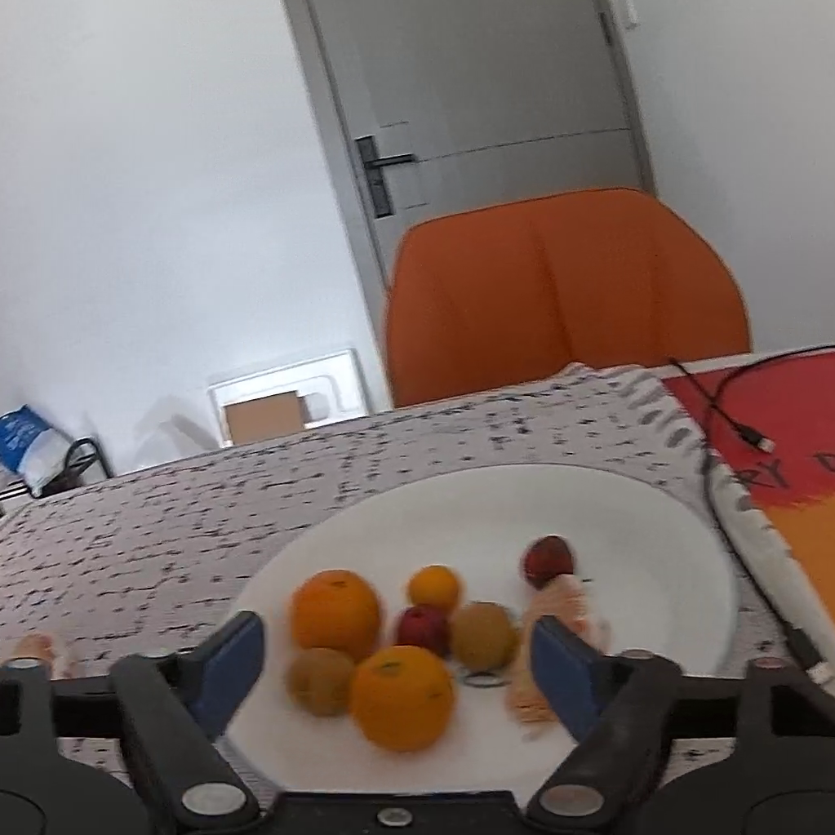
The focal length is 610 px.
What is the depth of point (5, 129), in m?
1.439
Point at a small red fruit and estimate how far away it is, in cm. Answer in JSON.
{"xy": [547, 560], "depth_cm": 25.3}
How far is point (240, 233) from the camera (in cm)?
160.8
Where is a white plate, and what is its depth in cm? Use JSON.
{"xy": [655, 567], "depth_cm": 23.2}
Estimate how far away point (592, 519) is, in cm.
27.1
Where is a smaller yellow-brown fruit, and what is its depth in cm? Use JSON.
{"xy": [320, 674], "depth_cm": 22.1}
